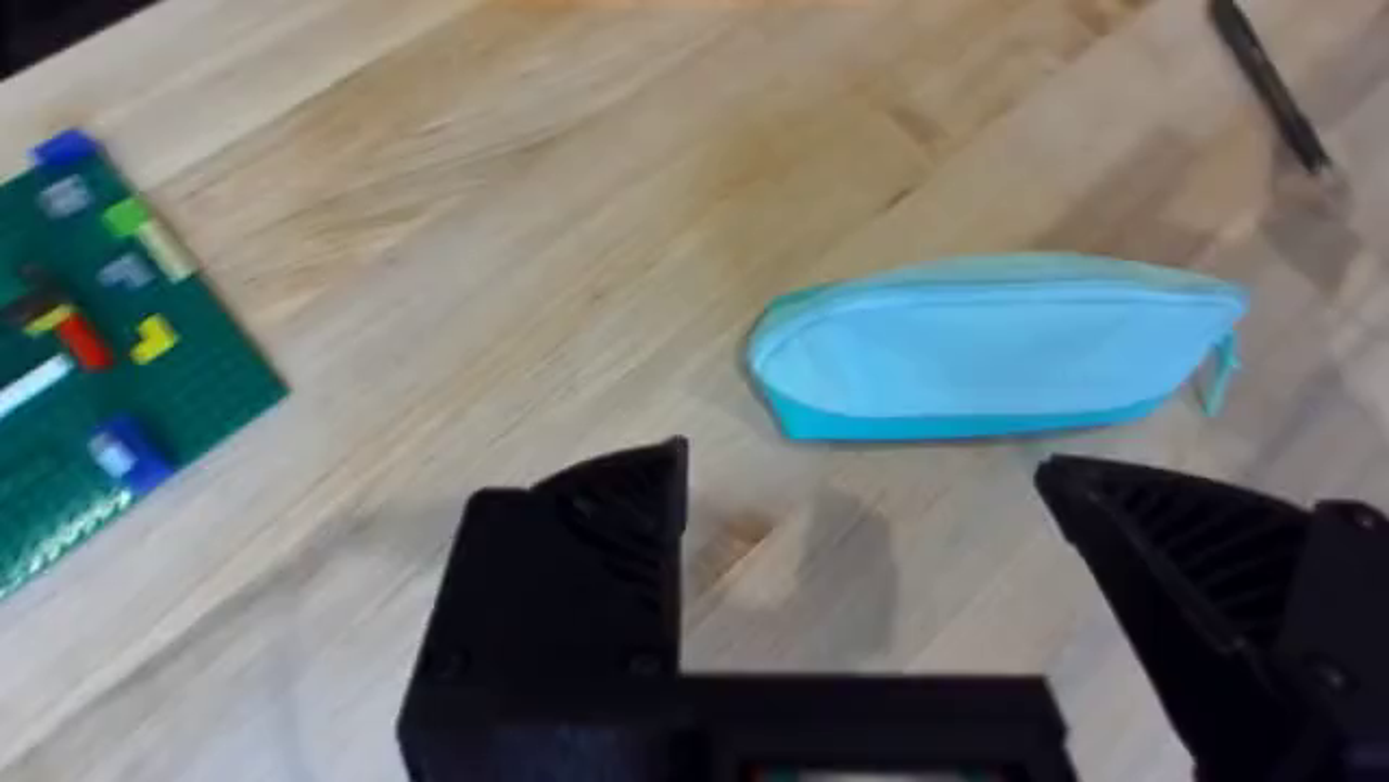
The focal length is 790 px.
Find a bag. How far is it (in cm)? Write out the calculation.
Location: (982, 346)
Edge pixels: (747, 359), (1232, 332)
Apparent size = sqrt((1232 - 747)^2 + (359 - 332)^2) = 486 px
True size: about 22.9 cm
Depth = focal length * true size / apparent size = 790 * 22.9 / 486 = 37.2 cm
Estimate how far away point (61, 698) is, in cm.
32.6
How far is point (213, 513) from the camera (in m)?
0.35
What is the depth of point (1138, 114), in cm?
48.1
